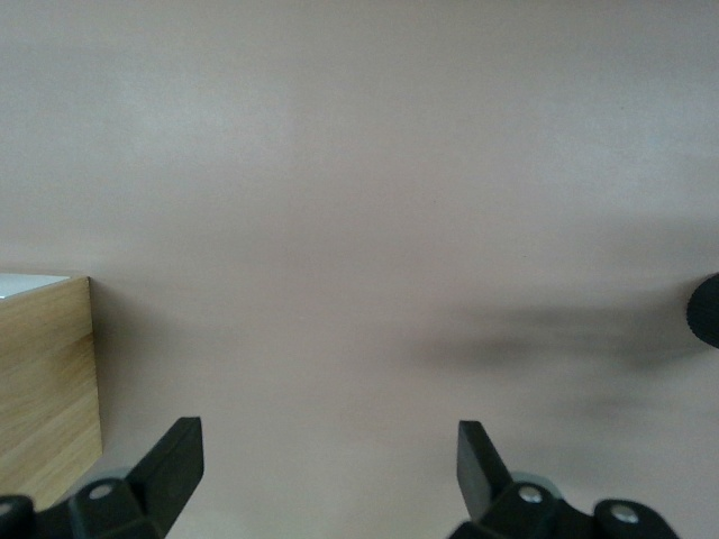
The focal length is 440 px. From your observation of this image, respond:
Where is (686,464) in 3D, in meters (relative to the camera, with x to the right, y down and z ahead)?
(0.411, 0.245, 0.545)

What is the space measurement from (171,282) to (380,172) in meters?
0.28

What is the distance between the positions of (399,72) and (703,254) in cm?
40.5

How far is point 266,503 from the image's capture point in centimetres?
57.8

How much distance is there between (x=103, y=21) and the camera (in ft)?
1.54

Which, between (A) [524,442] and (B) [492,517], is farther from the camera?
(A) [524,442]

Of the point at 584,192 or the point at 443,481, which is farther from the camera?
the point at 443,481

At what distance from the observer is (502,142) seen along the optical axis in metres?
0.48

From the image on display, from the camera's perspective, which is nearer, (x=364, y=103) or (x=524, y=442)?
(x=364, y=103)

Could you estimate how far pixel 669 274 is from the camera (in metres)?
0.50

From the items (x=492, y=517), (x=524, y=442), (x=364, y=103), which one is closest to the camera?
(x=492, y=517)

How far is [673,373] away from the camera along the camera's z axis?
52.4 cm

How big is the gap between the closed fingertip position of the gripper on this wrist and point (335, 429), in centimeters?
41.6

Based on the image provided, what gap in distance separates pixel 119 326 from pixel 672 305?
0.67 meters

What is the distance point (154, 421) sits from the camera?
0.56 metres

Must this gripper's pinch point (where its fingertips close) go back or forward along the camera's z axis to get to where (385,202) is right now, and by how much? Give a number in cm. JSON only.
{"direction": "forward", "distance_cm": 33.4}

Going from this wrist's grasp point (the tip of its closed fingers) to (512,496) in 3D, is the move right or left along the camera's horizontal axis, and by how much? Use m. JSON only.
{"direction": "right", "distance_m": 0.048}

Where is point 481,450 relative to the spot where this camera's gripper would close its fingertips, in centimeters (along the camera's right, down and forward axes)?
(4.6, -0.7, -3.7)

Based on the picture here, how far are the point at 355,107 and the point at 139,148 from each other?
252 mm

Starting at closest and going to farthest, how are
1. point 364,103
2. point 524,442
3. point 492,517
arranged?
point 492,517, point 364,103, point 524,442

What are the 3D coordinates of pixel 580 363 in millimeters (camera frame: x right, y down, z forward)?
(265, 112, 526)

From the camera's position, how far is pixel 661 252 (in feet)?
1.63

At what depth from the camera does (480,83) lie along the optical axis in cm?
47.0

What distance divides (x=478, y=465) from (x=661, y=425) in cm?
55.5

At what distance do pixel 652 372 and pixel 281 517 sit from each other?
510 mm

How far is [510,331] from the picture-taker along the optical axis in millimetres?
522

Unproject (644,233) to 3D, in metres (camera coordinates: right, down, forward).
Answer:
(0.323, -0.044, 0.494)
